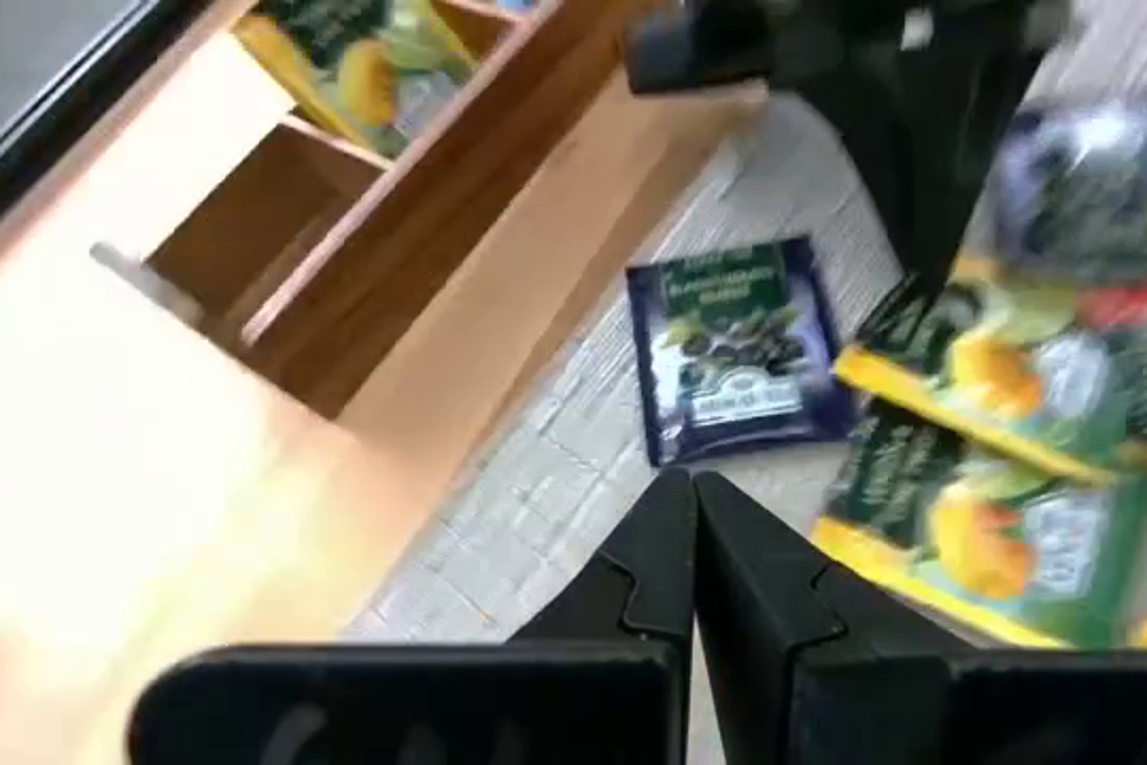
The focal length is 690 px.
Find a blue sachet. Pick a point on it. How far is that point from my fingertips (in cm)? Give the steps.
Where the fingertips would meet: pixel (701, 508), depth ≈ 11.0 cm
Blue sachet: pixel (729, 349), depth ≈ 23.4 cm
Forward = object depth - fingertip depth = 23.4 - 11.0 = 12.4 cm
Right of the fingertips ≈ 2.1 cm
Down from the fingertips ≈ -3.2 cm
Distance = sqrt(forward^2 + right^2 + down^2) = sqrt(12.4^2 + 2.1^2 + (-3.2)^2) = 13.0 cm
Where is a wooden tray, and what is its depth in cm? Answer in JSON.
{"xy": [379, 234], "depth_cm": 24.5}
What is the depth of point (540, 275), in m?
0.268
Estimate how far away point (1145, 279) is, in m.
0.209
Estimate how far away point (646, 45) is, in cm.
23.6
